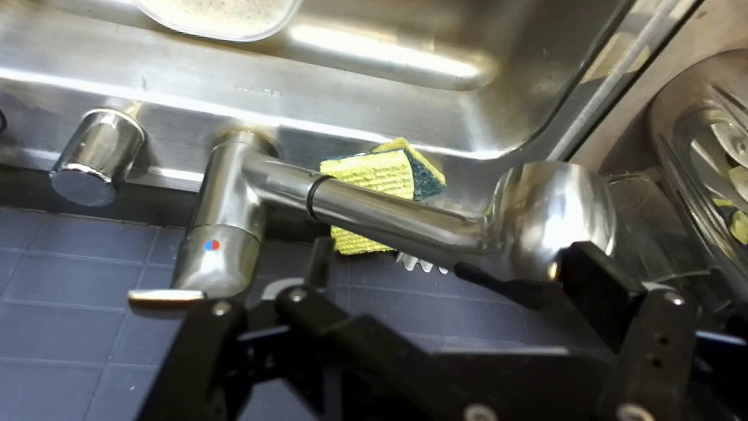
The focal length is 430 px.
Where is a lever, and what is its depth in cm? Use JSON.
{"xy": [166, 296], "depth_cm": 16.7}
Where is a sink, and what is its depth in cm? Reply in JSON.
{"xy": [204, 75], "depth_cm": 35.5}
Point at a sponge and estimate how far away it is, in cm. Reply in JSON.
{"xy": [374, 171], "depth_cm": 33.3}
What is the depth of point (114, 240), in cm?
41.0
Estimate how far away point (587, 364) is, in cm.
9.3
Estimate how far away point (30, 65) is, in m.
0.32
